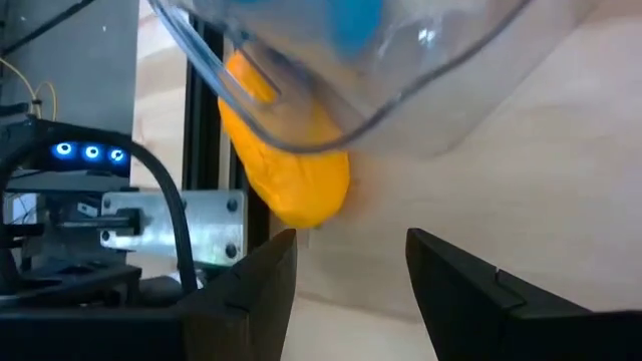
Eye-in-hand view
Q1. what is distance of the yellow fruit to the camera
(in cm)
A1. 16.8

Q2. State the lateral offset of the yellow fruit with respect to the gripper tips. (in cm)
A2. left 2.3

